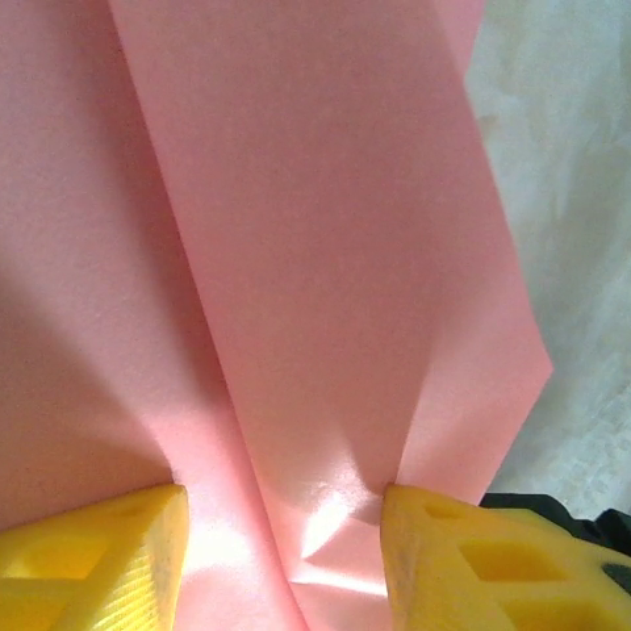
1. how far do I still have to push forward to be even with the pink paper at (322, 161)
0.9 cm.
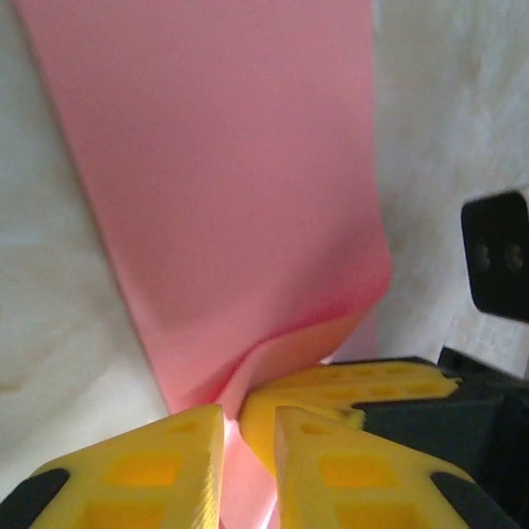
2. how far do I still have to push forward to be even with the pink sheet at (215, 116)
3.4 cm.
